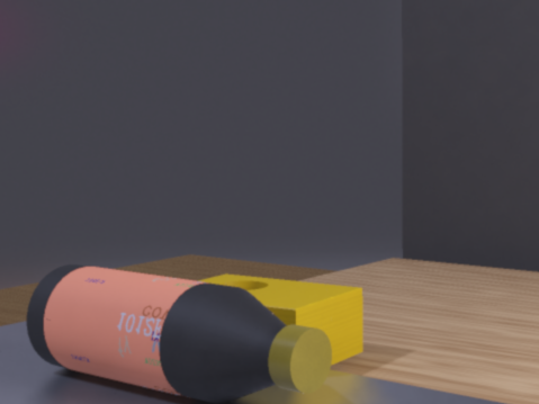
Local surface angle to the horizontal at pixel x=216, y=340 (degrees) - 70°
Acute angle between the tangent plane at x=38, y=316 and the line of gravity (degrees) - 11°
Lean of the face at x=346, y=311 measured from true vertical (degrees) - 0°
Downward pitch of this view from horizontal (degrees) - 6°
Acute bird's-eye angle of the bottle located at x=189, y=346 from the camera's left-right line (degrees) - 42°
